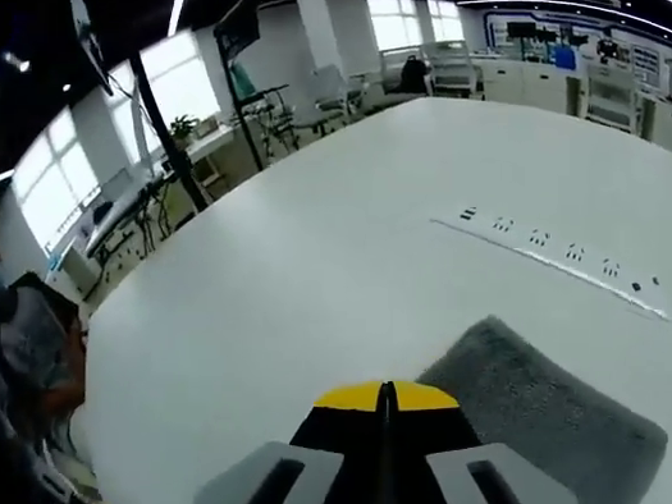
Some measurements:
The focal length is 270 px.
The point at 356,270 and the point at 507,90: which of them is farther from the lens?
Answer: The point at 507,90
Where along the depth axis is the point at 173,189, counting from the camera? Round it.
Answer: About 210 centimetres
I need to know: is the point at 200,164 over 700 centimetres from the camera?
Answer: No
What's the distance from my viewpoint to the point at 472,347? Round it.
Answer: About 16 centimetres
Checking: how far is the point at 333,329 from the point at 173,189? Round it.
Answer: About 248 centimetres
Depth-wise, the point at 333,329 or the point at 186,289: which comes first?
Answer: The point at 333,329
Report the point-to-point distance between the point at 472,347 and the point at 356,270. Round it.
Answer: About 13 centimetres
